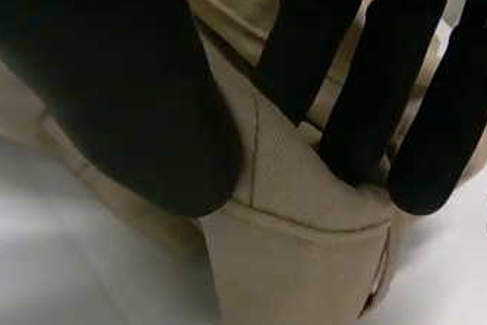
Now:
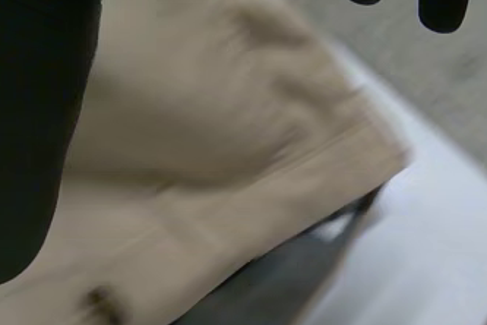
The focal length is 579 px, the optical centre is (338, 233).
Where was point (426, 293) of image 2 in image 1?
out of view
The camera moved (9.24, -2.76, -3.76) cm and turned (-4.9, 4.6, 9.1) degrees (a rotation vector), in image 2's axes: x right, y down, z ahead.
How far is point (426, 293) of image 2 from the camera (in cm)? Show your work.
Match in image 1: out of view, so can't triangulate
Depth ~ 38.3 cm
